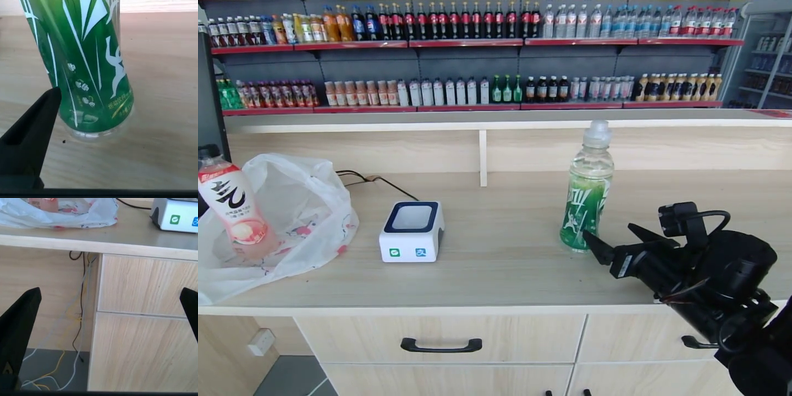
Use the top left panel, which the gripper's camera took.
Depth reading at the point at (10, 113)? I need it in millimetres.
215 mm
distance from camera to the point at (158, 109)? I need it in millimetres.
181 mm
Need the camera-distance difference: the point at (162, 97) minus the green bottle at (83, 71). I need it in millimetres.
76 mm
The point at (26, 64) is further than the point at (17, 92) by how much? I need it in millimetres.
62 mm
Where along the depth axis is the point at (149, 47), counting from the camera? I need it in millimetres.
285 mm
Please give distance of the green bottle at (83, 71) from the point at (158, 109). I need it in millimetres.
99 mm
Camera-to-point at (87, 54) range? I need it in millimetres.
111 mm
What's the length of the vector from the point at (87, 54) to the point at (149, 47)? I need it in millimetres.
203 mm
